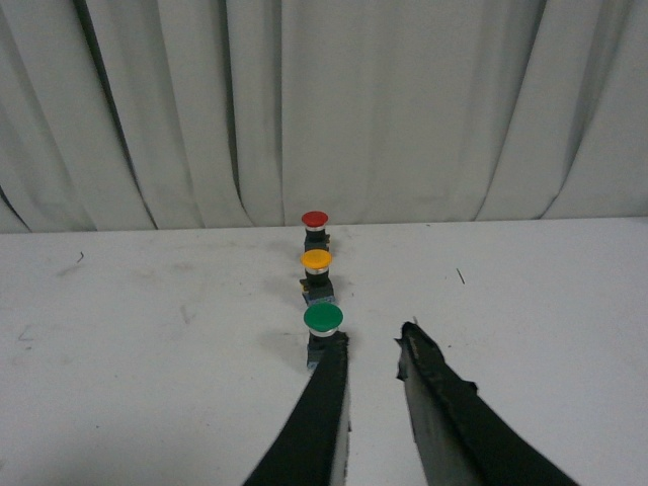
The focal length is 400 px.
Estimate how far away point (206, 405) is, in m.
0.40
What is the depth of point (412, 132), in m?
0.60
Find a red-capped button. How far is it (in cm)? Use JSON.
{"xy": [316, 218], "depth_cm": 57.3}
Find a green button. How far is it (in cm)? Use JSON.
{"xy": [322, 316], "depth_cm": 38.4}
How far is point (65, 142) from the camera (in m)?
0.60
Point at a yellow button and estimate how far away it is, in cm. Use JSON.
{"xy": [316, 258], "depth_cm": 47.6}
